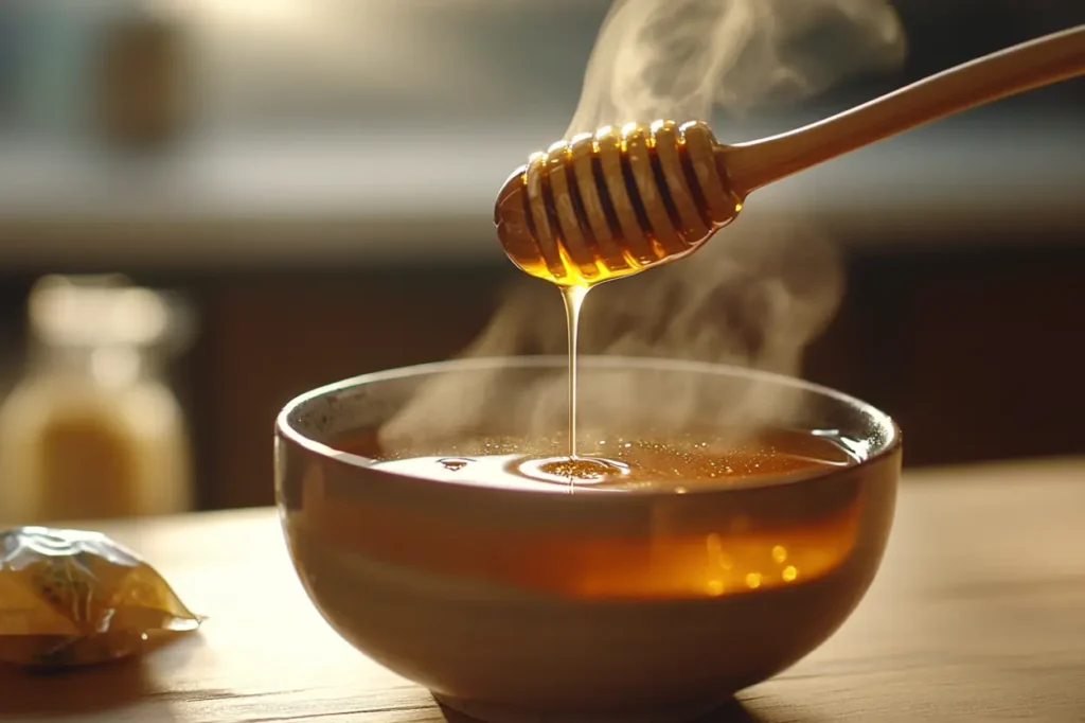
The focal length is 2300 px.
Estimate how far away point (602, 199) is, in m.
0.416
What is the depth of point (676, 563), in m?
0.380
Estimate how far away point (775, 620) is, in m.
0.390
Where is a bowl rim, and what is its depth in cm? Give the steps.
Location: (601, 358)
Edge pixels: (280, 410), (896, 423)
Span in the image = √((896 − 280)² + (423 − 410)²) = 616 px
Actual span ≈ 12.0 cm
Distance = focal length × actual span ÷ span in the image = 2300 × 12.0 ÷ 616 = 44.8 cm
